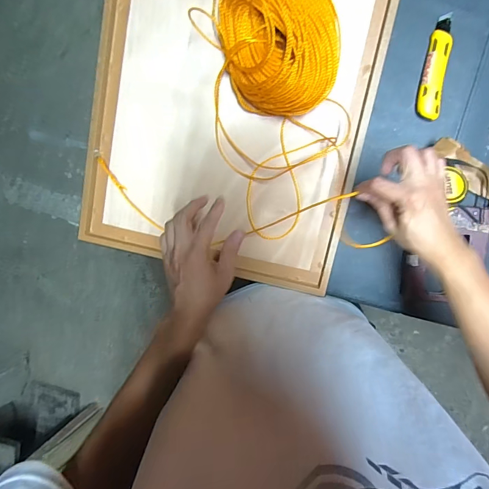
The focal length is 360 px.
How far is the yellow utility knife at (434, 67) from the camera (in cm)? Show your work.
Opposite edges: (446, 14), (426, 121)
Physical span parallel to the image plane ≈ 17.0 cm
Span in pixels = √((446 - 426)² + (121 - 14)²) = 109 px
Distance from the camera = focal length × physical span / span in pixels = 360 × 17.0 / 109 = 56.1 cm
